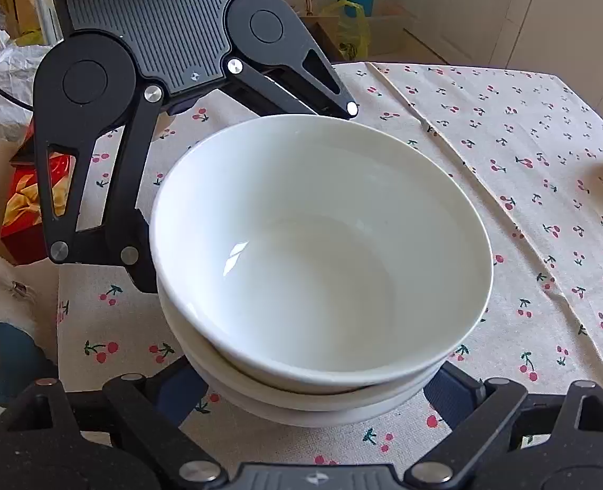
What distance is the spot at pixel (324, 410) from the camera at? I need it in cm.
9.4

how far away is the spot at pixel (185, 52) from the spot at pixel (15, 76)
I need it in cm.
73.1

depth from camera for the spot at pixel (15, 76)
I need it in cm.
57.8

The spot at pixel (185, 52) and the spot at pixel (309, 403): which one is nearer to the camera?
spot at pixel (309, 403)

